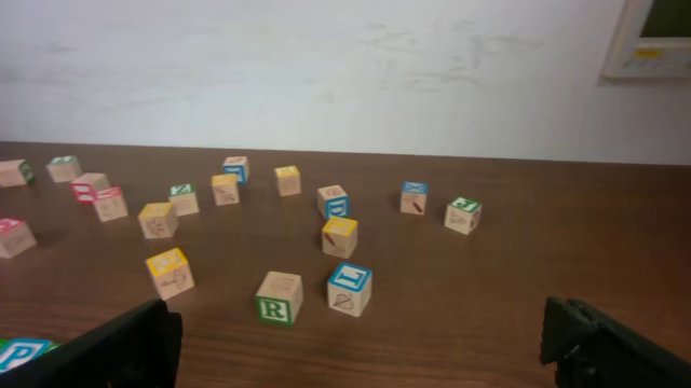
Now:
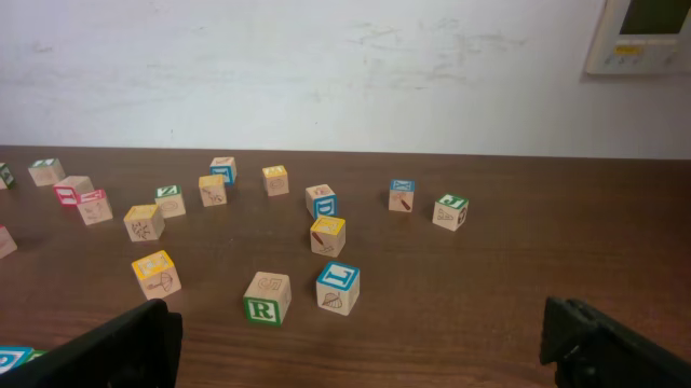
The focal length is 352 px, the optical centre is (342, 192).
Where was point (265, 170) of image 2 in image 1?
[277, 170]
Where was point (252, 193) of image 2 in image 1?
[264, 193]
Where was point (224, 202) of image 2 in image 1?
[236, 201]
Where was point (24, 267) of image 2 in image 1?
[42, 262]
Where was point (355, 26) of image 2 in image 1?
[369, 27]
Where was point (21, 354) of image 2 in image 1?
[40, 346]
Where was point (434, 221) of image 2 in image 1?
[446, 224]
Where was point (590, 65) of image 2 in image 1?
[608, 68]
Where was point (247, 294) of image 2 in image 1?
[259, 293]
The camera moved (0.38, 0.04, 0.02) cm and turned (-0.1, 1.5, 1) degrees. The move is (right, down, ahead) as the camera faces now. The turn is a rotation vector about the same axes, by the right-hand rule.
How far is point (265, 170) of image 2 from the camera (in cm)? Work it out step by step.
Match in image 1: (277, 170)
Lens distortion: small
With the camera's turn undone = (277, 170) rotated by (0.1, -1.5, -1) degrees = (267, 170)
Shift in x = 267 − 265 = 2 px, too small to triangulate
Depth by eye ≈ 49.4 cm
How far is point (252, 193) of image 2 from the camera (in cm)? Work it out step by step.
Match in image 1: (264, 193)
Lens distortion: small
With the camera's turn undone = (264, 193) rotated by (0.1, -1.5, -1) degrees = (254, 194)
Shift in x = 254 − 252 = 2 px, too small to triangulate
Depth by eye ≈ 50.1 cm
